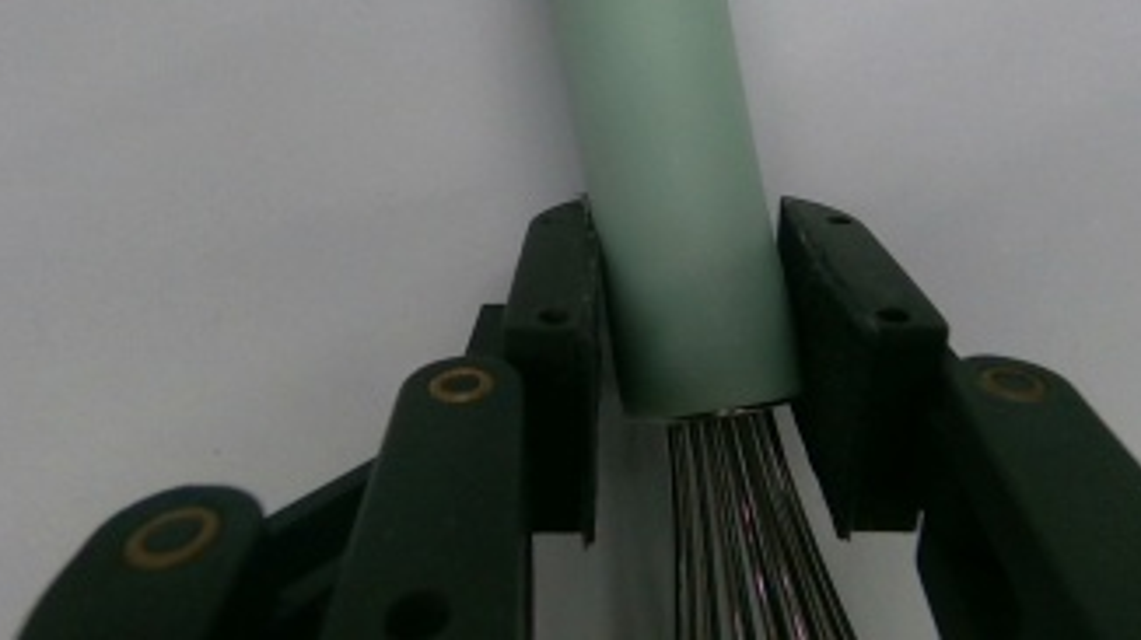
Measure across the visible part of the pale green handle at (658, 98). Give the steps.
Real size ≈ 1.8 cm
Endpoints: (577, 114), (739, 84)
Apparent size = √((739 − 577)² + (114 − 84)²) = 165 px
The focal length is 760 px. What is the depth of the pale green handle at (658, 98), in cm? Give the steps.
Distance from the camera = focal length × real size / apparent size = 760 × 1.8 / 165 = 8.3 cm
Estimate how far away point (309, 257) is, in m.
0.109
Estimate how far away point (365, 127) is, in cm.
11.2
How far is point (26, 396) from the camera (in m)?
0.104
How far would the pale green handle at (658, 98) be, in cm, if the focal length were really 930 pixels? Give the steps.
Distance from the camera = focal length × real size / apparent size = 930 × 1.8 / 165 = 10.1 cm
